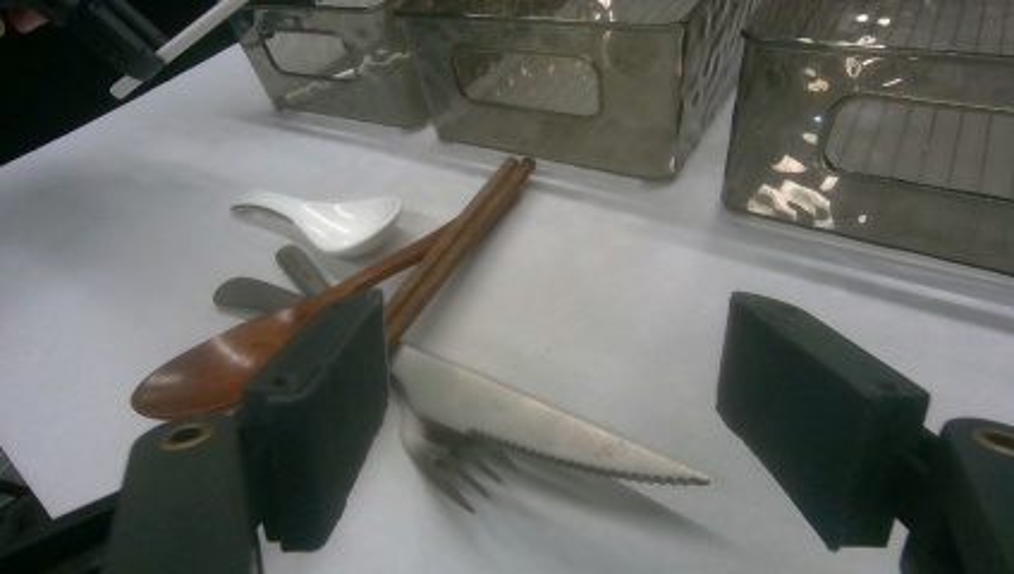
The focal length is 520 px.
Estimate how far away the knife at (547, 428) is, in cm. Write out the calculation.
Real size: about 1.5 cm
Edge pixels: (536, 454), (555, 410)
Size in the image = sqrt((555 - 536)^2 + (454 - 410)^2) = 48 px
Depth = focal length * real size / size in the image = 520 * 1.5 / 48 = 16.2 cm
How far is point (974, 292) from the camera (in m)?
0.184
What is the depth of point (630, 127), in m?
0.239
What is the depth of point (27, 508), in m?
0.197
